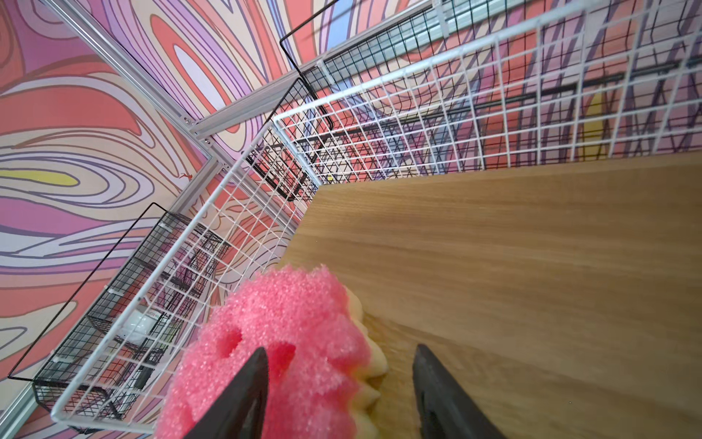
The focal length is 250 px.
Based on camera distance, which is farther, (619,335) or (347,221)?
(347,221)

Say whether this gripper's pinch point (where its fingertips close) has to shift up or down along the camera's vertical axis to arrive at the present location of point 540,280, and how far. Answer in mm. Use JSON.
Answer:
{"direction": "up", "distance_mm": 26}

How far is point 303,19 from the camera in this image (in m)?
0.34

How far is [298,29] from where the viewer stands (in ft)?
1.12

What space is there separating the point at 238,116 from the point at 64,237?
40.8cm

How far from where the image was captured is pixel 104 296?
50.7 centimetres

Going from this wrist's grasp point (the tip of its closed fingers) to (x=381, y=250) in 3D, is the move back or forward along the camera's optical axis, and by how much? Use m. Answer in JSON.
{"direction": "forward", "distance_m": 0.061}

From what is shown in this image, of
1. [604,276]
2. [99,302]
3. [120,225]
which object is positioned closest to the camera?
[604,276]

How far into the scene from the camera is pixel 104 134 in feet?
1.72

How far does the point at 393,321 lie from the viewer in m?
0.12

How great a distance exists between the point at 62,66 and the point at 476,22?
717 mm

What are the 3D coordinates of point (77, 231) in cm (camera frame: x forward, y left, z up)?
(49.8, 52.6, -2.4)

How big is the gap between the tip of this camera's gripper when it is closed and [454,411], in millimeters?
44

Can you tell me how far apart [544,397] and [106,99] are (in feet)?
2.54

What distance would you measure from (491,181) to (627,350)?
0.09 meters

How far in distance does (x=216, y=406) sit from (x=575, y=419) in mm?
109

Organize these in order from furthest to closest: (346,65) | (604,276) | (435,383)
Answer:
(346,65) > (604,276) > (435,383)

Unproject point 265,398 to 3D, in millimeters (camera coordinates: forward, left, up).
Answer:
(91, 26, -62)

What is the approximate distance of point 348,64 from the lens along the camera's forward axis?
0.31 meters

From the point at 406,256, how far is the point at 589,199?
0.09 meters

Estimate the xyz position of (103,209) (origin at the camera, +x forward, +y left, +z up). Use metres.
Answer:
(0.526, 0.500, 0.019)

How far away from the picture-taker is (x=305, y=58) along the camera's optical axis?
1.244ft

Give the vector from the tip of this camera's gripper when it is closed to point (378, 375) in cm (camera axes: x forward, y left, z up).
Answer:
(1.5, -2.0, -1.5)

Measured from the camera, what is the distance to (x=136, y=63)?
1.768 feet

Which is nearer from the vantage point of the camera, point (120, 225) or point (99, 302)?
point (99, 302)

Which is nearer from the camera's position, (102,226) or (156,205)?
(102,226)

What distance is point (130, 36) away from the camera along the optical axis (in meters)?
0.49
